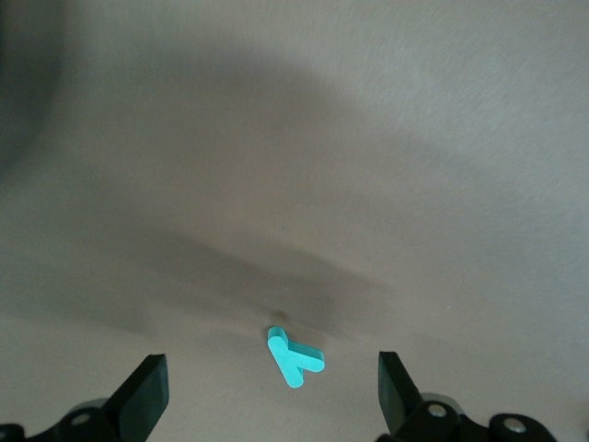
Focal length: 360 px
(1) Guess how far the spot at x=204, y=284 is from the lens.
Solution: It's about 17.0 centimetres away.
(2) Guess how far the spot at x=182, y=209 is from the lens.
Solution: It's about 15.6 centimetres away.
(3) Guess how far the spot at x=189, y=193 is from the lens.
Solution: It's about 15.3 centimetres away.
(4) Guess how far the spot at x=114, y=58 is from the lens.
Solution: It's about 13.3 centimetres away.
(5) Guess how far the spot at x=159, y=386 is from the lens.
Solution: It's about 14.2 centimetres away.
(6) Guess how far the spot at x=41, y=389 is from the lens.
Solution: It's about 19.5 centimetres away.
